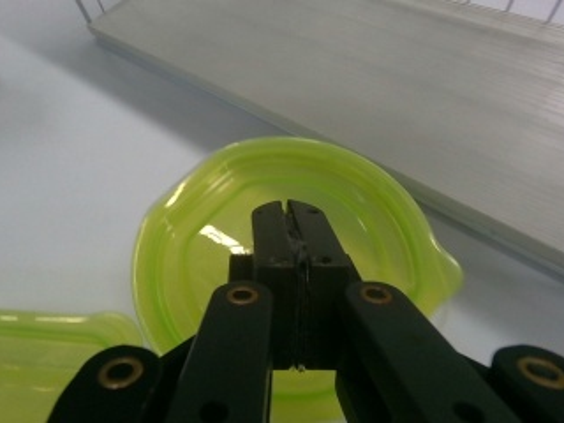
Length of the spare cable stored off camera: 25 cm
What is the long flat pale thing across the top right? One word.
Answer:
Board
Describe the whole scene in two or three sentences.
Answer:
A black two-finger gripper reaches in from the bottom of the frame, over a translucent yellow-green round item that looks like a lid or shallow dish. Part of a similar yellow-green item shows at the lower left. Both are on a white surface, with a long pale board running diagonally across the top right.
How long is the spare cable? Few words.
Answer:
25 cm
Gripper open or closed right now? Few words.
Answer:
Closed, or very nearly
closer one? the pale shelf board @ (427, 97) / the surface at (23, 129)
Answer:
The pale shelf board @ (427, 97).
